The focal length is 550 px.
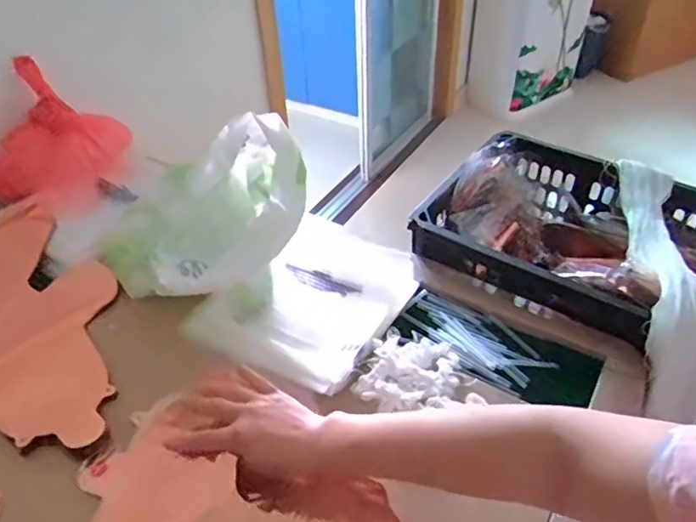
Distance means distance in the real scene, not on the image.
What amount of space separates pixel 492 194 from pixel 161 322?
19.74 inches

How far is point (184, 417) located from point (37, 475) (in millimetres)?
144

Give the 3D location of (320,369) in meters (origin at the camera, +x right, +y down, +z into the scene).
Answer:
(-0.029, 0.120, 0.613)

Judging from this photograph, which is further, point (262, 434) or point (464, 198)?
point (464, 198)

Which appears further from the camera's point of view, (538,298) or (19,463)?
(538,298)

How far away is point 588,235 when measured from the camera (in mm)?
792

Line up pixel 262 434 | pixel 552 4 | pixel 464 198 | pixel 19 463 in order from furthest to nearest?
pixel 552 4 → pixel 464 198 → pixel 19 463 → pixel 262 434

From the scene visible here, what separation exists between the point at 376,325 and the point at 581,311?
0.255 m

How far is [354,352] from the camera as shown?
0.620 m

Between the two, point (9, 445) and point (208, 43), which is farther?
point (208, 43)

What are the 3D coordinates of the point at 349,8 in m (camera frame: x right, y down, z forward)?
(0.010, -1.049, 2.297)

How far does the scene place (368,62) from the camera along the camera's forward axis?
2.117 meters

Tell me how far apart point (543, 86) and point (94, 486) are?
2.552 meters

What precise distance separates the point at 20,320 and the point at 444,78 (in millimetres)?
2225

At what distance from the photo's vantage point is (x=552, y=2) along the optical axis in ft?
7.541

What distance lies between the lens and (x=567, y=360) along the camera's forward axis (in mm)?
623

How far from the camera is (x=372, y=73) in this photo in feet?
7.132

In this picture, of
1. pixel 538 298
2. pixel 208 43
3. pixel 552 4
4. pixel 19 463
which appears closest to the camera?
pixel 19 463

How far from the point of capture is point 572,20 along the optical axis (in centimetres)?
253.0

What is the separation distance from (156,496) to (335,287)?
30.7 centimetres

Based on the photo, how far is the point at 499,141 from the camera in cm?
86.8

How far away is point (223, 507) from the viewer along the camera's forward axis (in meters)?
0.493

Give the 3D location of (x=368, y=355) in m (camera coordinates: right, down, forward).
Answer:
(0.024, 0.108, 0.626)
